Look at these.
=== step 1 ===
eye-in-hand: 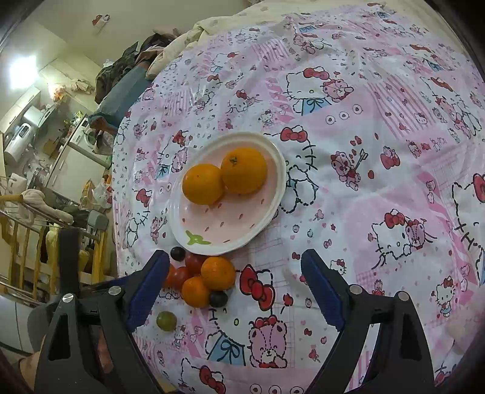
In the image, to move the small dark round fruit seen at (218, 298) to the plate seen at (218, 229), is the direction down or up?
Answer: up
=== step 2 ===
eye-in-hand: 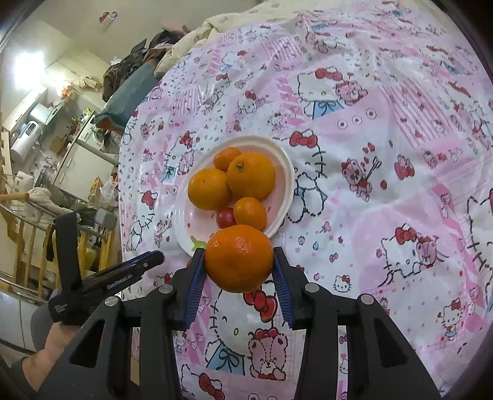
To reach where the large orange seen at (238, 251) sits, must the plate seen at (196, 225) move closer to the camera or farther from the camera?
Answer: closer
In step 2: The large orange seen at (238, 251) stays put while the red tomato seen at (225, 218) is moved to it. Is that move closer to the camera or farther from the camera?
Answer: closer
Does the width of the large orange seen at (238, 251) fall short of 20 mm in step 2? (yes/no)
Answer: no
